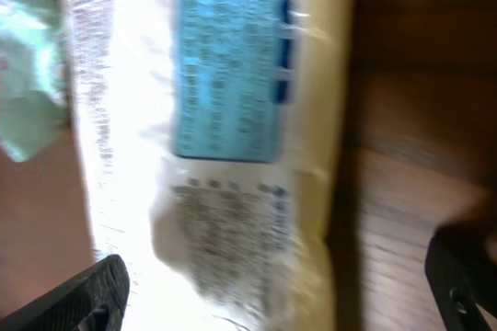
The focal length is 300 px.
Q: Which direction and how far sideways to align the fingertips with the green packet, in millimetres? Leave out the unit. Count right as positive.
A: -147
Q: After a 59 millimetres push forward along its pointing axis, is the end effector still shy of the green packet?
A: yes
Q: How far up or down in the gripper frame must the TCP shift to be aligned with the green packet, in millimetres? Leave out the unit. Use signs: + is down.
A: -32
